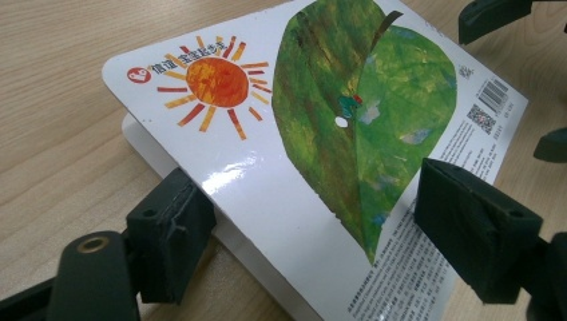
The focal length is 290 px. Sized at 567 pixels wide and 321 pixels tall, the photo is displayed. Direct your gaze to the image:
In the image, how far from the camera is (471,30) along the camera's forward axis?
0.186 m

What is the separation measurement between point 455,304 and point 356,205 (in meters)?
0.077

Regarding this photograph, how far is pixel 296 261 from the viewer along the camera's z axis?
2.96 inches

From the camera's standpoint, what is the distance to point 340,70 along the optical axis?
0.439 ft

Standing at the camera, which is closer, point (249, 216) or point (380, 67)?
point (249, 216)

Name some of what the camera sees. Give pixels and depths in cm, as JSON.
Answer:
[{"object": "raised cover", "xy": [321, 161], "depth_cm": 9.2}]

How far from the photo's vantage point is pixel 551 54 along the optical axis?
241mm

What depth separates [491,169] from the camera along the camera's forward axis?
5.10 inches

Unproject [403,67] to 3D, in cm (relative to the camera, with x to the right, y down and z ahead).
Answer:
(6.2, -4.9, 15.1)

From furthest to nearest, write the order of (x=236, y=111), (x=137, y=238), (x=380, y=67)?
(x=380, y=67) → (x=236, y=111) → (x=137, y=238)

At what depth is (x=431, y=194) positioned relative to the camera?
87 mm

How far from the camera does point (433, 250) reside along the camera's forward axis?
3.63 inches

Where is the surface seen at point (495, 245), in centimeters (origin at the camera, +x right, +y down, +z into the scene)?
(4.7, 1.9, 6.4)

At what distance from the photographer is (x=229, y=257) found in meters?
0.110

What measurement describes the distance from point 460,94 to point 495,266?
0.398 ft

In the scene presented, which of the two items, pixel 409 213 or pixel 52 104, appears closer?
pixel 409 213

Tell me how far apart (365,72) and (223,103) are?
3.17 inches

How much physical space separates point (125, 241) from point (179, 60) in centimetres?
5.8
